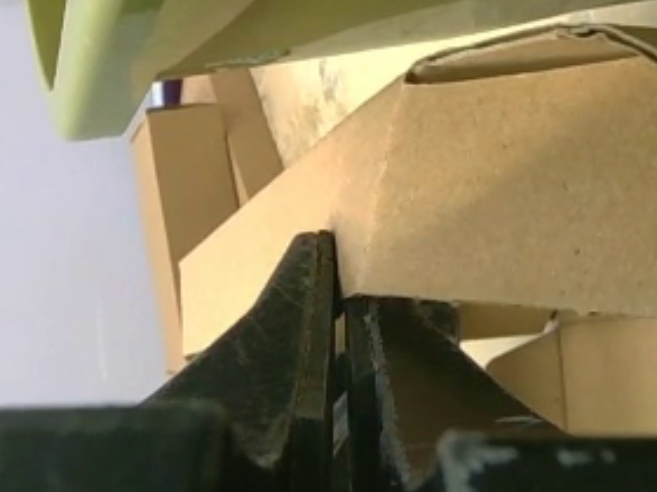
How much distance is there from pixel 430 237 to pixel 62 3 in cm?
12.1

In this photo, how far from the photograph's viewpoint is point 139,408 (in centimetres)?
3.6

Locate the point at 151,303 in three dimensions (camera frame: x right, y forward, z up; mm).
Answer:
(-158, 841, -50)

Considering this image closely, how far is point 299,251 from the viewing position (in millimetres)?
135

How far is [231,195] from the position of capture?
62.3cm

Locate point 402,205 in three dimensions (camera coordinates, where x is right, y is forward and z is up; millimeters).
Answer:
(9, 114, 5)

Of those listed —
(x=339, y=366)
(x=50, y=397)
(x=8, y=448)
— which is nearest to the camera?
(x=8, y=448)

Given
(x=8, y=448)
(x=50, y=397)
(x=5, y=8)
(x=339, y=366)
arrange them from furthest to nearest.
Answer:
(x=5, y=8) → (x=50, y=397) → (x=339, y=366) → (x=8, y=448)

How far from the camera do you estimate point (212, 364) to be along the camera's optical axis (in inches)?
3.70

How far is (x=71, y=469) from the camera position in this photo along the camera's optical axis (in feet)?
0.11

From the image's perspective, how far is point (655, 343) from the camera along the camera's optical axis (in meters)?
0.28

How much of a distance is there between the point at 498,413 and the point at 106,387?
0.81m

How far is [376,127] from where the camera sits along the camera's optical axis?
0.405 ft

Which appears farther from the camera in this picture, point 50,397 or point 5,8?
point 5,8

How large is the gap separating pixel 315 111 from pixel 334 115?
0.03 m

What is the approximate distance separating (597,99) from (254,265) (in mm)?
98

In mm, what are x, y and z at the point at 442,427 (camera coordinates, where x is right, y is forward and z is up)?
(9, 77, -15)

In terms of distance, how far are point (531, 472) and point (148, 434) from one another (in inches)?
0.54

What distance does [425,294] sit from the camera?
0.11 meters

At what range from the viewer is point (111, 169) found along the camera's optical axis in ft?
2.84

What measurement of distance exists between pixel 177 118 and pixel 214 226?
77mm

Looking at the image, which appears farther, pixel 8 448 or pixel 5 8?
pixel 5 8
